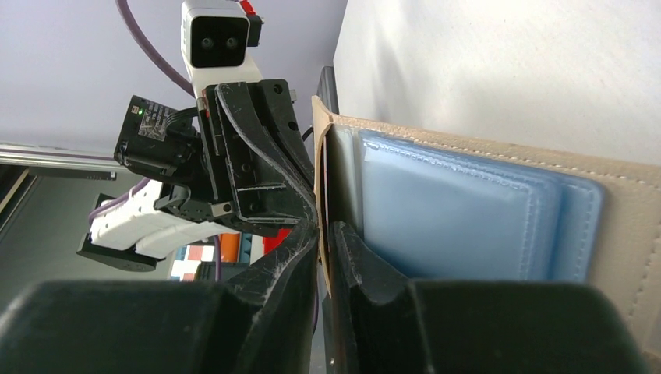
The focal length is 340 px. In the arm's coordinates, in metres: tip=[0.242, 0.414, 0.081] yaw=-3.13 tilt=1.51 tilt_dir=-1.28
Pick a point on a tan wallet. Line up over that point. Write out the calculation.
Tan wallet: pixel (625, 266)
Where the gripper would land: (322, 226)
Offset right in the image ~ 0.069 m
Offset up in the image ~ -0.027 m
Image right, in the arm's axes = (cos(yaw), sin(yaw)) = (cos(-3.13), sin(-3.13)) = (-1.000, -0.012)
Image up, in the arm's axes = (-sin(yaw), cos(yaw)) = (0.012, -1.000)
Move = offset right * image right + offset up * image up = 0.069 * (-1.000, -0.012) + (-0.027) * (0.012, -1.000) = (-0.069, 0.026) m
New position = tip + move = (0.242, 0.414) + (-0.069, 0.026) = (0.173, 0.440) m
Distance to move = sqrt((-0.069)**2 + 0.026**2) = 0.074 m
Already lined up (within 0.02 m)? 0.074 >= 0.02, so no
